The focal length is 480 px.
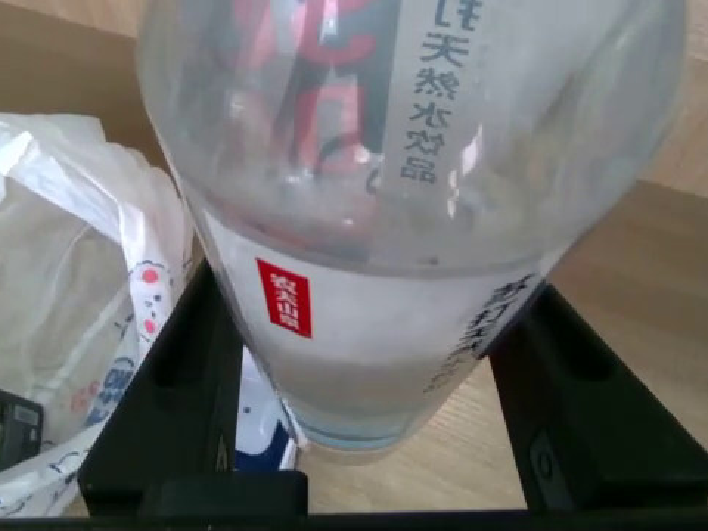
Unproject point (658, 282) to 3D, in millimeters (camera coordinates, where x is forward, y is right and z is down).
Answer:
(463, 280, 16)

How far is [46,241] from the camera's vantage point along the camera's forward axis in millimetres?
428

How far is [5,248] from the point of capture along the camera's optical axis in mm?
416

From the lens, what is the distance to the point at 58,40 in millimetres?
604

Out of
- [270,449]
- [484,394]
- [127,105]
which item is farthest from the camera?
[127,105]

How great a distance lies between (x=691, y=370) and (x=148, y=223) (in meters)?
0.458

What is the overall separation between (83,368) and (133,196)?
157 millimetres

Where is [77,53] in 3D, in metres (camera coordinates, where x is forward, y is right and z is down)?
(0.592, -0.360, -0.276)

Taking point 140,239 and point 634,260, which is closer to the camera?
point 140,239

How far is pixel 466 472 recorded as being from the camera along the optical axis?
375 mm

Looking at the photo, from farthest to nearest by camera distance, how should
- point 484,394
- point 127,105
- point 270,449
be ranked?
1. point 127,105
2. point 484,394
3. point 270,449

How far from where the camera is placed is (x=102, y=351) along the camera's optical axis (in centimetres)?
39.8

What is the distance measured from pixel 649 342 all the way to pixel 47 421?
0.510 meters

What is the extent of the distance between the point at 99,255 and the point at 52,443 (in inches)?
6.45

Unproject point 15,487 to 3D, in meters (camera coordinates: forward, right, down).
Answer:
(0.283, -0.213, 0.140)

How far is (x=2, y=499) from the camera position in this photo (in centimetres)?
28.0

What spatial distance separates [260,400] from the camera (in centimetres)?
33.0

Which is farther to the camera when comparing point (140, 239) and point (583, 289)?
point (583, 289)

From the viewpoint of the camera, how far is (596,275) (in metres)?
0.466

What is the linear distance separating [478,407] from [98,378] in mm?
318

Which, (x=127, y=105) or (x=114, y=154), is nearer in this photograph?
(x=114, y=154)

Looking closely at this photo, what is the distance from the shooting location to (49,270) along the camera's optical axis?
41.2cm

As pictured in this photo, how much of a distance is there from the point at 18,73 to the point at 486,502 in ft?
2.286
